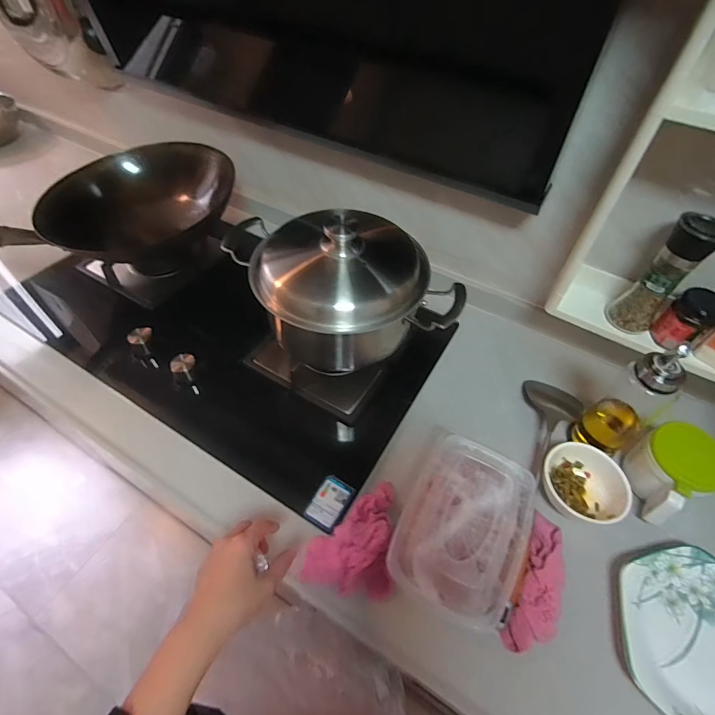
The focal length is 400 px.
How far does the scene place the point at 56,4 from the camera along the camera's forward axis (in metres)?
0.78

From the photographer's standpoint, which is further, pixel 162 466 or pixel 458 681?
pixel 162 466

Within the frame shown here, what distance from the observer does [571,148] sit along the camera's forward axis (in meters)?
0.56

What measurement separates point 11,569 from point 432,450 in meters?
1.50

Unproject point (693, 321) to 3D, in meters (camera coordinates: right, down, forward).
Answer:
(0.487, -0.055, 0.566)

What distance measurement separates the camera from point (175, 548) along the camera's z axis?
139.7 centimetres

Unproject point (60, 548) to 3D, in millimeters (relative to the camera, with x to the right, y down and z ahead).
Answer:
(-966, 614, 1402)

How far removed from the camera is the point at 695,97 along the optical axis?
38.5cm

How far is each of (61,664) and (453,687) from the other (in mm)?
1260

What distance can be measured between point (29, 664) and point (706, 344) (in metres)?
1.78

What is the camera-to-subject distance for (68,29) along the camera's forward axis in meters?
0.81

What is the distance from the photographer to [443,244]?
0.78 metres

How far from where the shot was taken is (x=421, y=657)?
1.654ft

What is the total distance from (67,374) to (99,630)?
950 millimetres

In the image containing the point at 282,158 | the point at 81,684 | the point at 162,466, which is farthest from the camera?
the point at 81,684

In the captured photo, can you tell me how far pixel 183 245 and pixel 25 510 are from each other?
1.21 metres

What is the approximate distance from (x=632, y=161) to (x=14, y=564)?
1896 millimetres

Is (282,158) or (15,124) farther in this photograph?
(15,124)

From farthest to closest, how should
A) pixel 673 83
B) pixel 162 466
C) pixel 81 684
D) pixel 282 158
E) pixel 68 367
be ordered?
pixel 81 684, pixel 282 158, pixel 68 367, pixel 162 466, pixel 673 83

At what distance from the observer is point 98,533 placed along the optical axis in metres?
1.43

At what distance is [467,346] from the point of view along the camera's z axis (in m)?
0.80

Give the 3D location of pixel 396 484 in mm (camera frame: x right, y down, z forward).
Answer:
(60, 188, 623)
